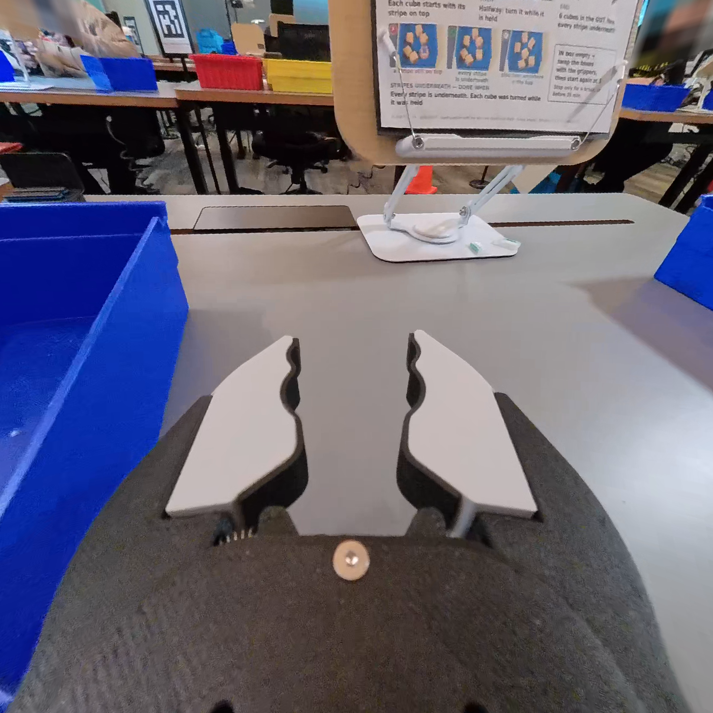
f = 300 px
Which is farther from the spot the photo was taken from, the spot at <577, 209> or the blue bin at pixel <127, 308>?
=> spot at <577, 209>
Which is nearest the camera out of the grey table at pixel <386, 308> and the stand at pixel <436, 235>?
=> grey table
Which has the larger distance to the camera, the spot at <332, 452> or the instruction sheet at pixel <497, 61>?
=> instruction sheet at pixel <497, 61>
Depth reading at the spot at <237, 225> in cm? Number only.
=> 47.2
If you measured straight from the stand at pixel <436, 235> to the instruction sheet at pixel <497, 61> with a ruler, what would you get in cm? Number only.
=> 19.3
